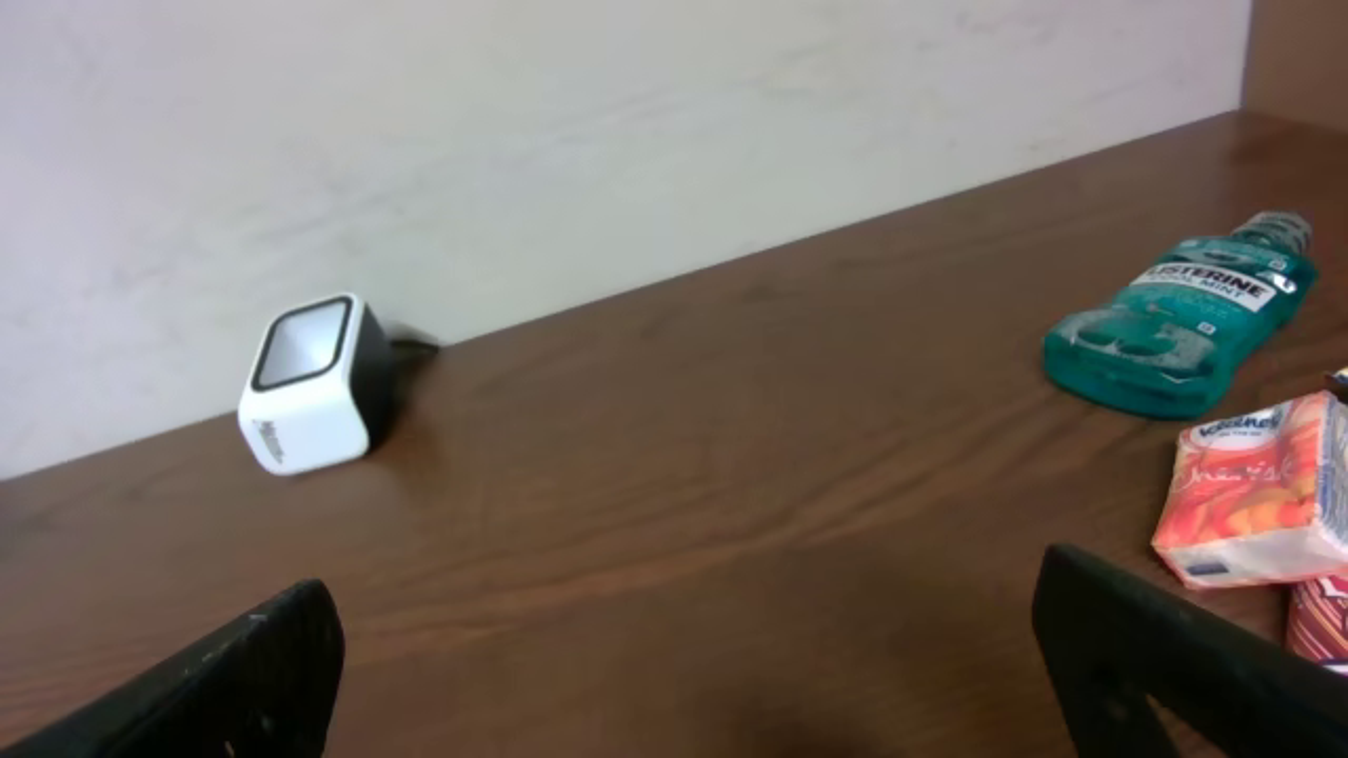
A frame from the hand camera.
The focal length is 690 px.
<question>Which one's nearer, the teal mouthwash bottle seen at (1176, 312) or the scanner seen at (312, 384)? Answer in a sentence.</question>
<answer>I'd say the teal mouthwash bottle.</answer>
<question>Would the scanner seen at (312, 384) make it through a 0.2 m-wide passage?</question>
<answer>Yes</answer>
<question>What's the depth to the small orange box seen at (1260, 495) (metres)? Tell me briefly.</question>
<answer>0.23 m or so.</answer>
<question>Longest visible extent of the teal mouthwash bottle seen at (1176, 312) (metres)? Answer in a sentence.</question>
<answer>I'd guess 0.14 m.</answer>
